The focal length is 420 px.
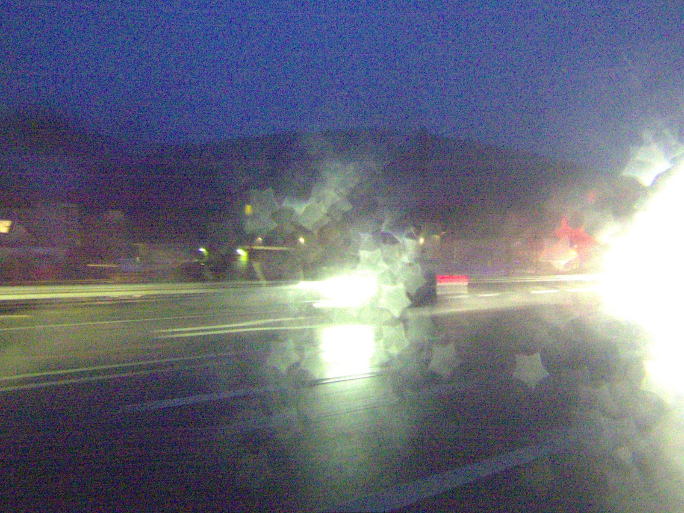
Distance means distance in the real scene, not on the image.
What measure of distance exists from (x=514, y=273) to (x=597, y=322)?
431 inches

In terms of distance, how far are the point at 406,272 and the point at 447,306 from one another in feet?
5.73

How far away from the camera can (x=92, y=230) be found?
43.6 meters

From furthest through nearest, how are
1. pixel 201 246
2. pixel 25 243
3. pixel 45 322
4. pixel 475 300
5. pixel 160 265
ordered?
pixel 25 243
pixel 160 265
pixel 201 246
pixel 475 300
pixel 45 322

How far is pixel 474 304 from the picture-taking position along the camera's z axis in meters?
13.1

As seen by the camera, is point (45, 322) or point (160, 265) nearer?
point (45, 322)

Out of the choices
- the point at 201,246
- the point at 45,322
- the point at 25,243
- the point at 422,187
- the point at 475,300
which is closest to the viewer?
the point at 45,322

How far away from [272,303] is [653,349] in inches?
393

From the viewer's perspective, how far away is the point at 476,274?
62.7 feet

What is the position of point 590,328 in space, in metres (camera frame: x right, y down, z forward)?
(5.31, 1.48, 8.75)

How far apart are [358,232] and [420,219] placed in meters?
36.0

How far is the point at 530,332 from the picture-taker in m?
8.24

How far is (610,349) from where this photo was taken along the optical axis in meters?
6.81

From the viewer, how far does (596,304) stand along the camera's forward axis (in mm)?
12828

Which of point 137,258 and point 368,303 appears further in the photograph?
point 137,258

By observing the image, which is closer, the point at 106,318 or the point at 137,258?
the point at 106,318

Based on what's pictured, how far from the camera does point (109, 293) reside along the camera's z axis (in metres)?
11.1

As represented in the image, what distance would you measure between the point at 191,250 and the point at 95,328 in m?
41.8

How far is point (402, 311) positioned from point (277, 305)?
13.6 feet

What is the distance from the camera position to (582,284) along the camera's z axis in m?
24.6

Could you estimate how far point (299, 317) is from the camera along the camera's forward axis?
1019 centimetres

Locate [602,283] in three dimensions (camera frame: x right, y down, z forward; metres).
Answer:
(16.20, 1.58, 25.41)

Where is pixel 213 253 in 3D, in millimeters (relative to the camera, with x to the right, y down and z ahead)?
(-12002, -285, 40204)
